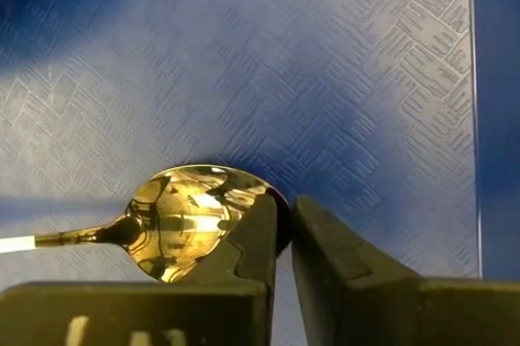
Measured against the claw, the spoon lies left.
